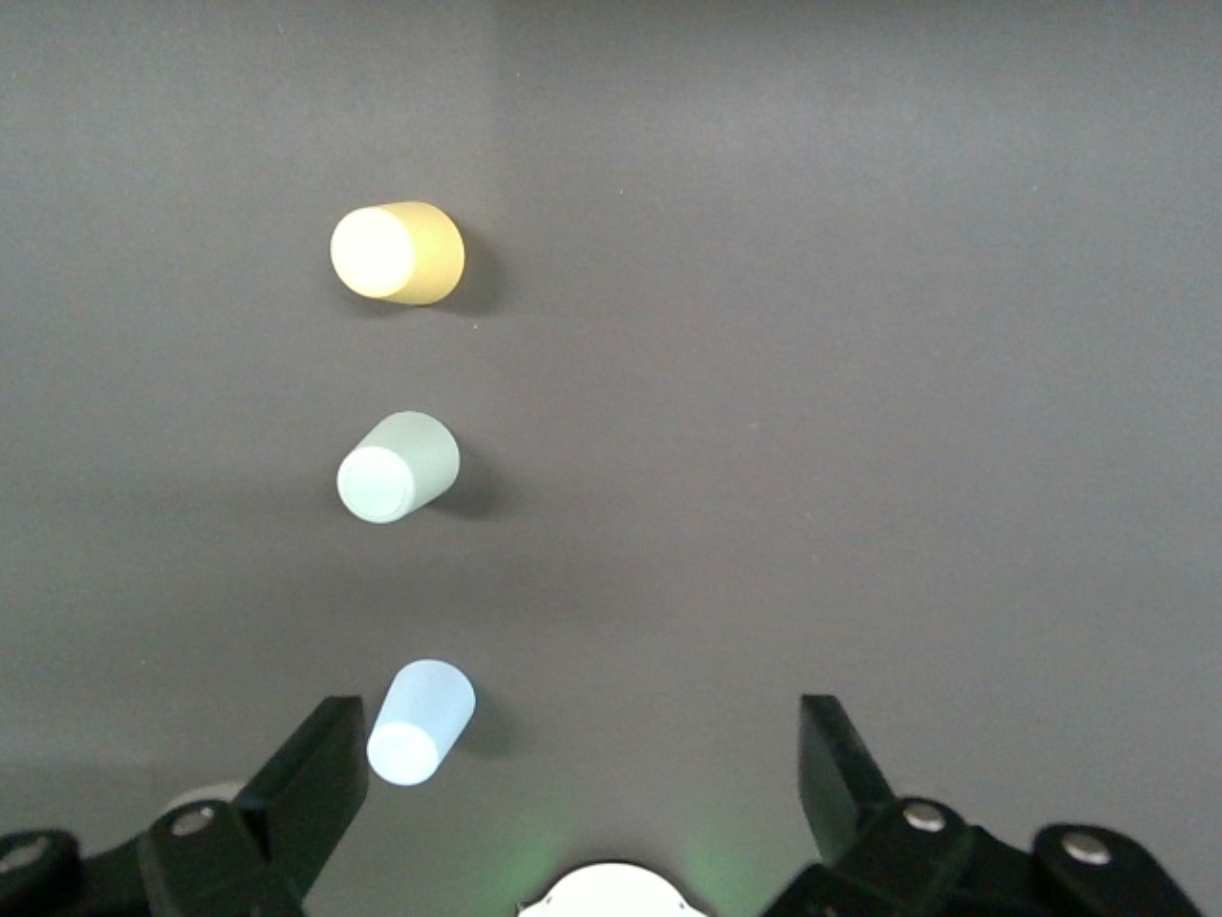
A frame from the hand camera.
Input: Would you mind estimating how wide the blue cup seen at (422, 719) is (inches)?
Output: About 2.6 in.
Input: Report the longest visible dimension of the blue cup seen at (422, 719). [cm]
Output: About 10.7 cm.
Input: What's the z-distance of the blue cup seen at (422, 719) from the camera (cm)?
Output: About 58.3 cm.
